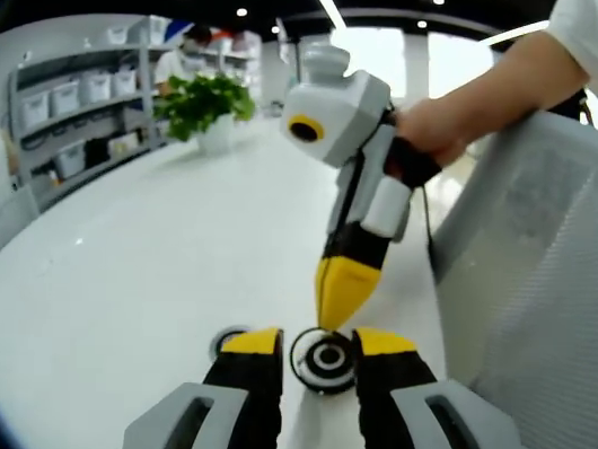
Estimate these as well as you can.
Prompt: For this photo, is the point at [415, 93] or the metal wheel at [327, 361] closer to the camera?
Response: The metal wheel at [327, 361].

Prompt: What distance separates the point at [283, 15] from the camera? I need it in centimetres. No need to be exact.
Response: 338 centimetres.

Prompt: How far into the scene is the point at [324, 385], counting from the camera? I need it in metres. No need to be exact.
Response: 0.12 metres.

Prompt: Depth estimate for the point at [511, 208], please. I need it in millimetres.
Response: 157 millimetres.

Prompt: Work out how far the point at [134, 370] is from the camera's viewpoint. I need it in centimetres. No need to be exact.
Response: 14 centimetres.

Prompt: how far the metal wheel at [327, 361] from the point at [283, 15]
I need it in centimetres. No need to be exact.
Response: 531 centimetres.

